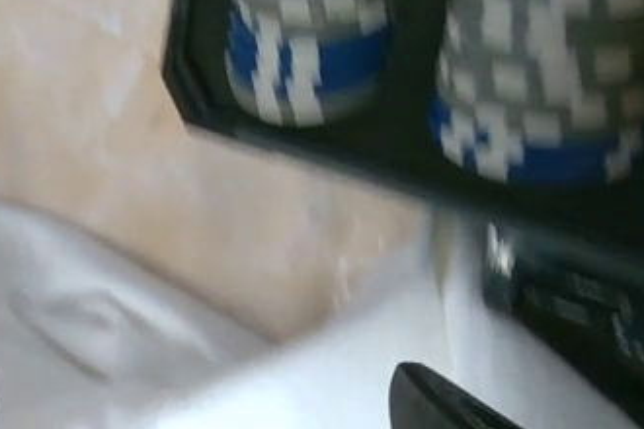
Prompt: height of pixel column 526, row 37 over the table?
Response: 0.069 m.

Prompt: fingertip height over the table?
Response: 0.108 m.

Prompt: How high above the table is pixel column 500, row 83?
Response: 0.069 m.

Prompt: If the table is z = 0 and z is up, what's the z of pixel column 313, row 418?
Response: 0.037 m.

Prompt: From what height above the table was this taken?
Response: 0.217 m.

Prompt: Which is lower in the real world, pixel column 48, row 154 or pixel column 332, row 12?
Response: Pixel column 48, row 154.

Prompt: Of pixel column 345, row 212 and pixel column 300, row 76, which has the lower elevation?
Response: Pixel column 345, row 212.

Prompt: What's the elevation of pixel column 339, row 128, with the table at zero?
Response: 0.055 m.

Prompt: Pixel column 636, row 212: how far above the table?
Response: 0.058 m.

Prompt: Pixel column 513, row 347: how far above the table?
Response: 0.044 m.

